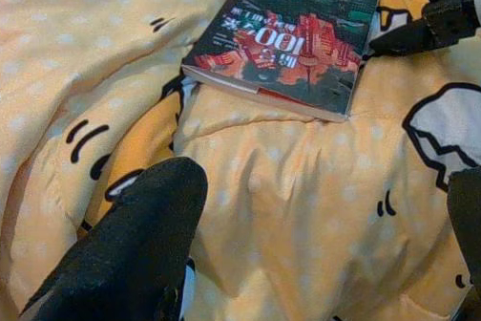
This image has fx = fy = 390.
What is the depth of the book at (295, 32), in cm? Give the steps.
True size ≈ 13.5 cm
Edge pixels: (221, 10), (365, 53)
Size in pixels = sqrt((365 - 221)^2 + (53 - 10)^2) = 150 px
Distance from the camera = focal length * true size / size in pixels = 390 * 13.5 / 150 = 35.1 cm
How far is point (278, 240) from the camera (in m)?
0.291
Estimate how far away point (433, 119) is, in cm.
30.5
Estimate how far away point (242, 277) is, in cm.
30.2
